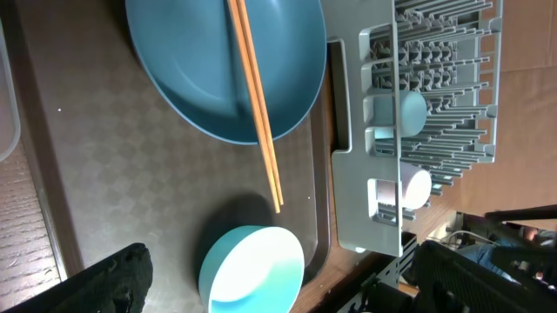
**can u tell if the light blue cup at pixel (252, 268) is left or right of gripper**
That's left.

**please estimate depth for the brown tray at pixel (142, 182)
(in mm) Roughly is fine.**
Roughly 243 mm.

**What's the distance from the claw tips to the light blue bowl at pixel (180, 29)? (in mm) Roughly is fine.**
Around 232 mm to the light blue bowl at pixel (180, 29).

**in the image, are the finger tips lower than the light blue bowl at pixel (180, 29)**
Yes.

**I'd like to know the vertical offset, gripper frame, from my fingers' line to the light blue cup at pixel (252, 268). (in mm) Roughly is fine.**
Shift 192 mm down to line up.

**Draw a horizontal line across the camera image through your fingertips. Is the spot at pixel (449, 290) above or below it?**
The spot at pixel (449, 290) appears below the fingertips in the camera image.

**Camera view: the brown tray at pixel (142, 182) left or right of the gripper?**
That's left.

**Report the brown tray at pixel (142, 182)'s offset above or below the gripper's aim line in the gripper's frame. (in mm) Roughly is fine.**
The TCP, moving up or down in the gripper's own frame to center on the brown tray at pixel (142, 182), needs to go 54 mm down.

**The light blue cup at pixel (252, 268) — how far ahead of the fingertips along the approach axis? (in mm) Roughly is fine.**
Roughly 170 mm.

